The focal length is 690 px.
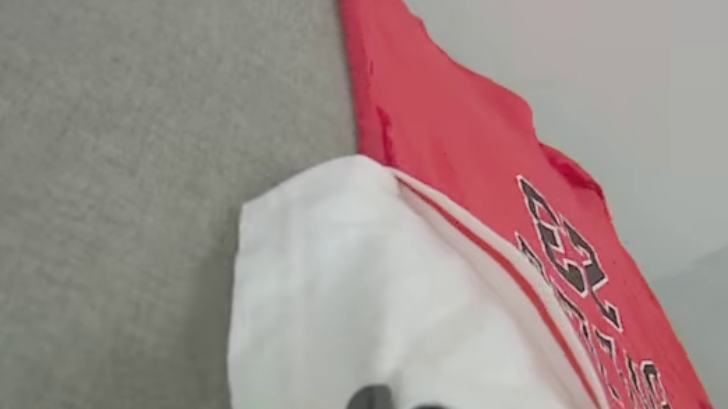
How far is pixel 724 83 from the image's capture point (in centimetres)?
62.3

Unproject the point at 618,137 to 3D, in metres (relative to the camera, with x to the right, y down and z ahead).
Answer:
(0.241, -0.063, 0.663)

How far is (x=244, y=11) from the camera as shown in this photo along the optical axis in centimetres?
29.9

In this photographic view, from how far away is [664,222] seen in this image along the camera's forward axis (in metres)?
0.74

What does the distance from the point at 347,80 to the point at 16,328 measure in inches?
8.01

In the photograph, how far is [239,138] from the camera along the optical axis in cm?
24.6

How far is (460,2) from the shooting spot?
1.869ft

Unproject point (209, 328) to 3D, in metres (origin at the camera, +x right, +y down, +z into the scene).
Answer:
(-0.043, 0.035, 0.190)

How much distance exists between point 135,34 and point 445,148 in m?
0.15

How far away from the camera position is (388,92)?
1.066 feet

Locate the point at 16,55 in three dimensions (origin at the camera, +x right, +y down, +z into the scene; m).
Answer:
(-0.095, -0.040, 0.200)

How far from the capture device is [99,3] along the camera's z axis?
0.24 m

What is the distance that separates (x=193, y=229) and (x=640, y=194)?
23.90 inches

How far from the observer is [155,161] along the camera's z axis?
0.697 ft

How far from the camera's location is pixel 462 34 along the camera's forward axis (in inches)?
23.17
